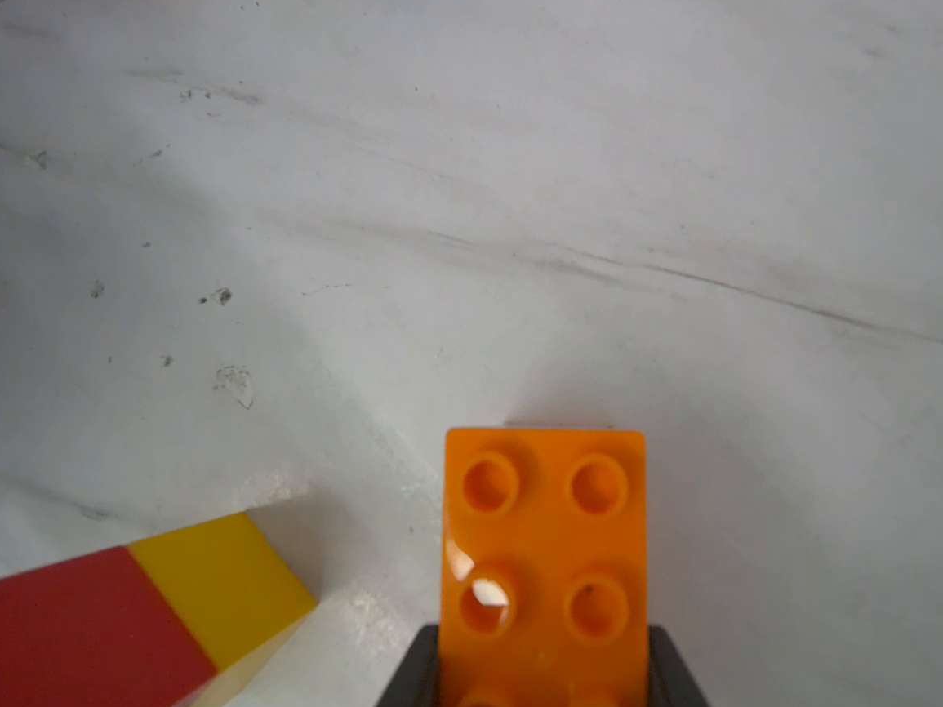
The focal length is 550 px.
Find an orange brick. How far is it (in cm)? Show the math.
Position in the image: (544, 640)
Opposite edges: (439, 647), (647, 647)
Size in pixels = 647 − 439 = 208 px
Physical size ≈ 3.0 cm
Distance from the camera = focal length × physical size ÷ size in pixels = 550 × 3.0 ÷ 208 = 7.9 cm
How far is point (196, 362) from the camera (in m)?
0.15
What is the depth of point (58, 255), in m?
0.16
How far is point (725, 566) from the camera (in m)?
0.14
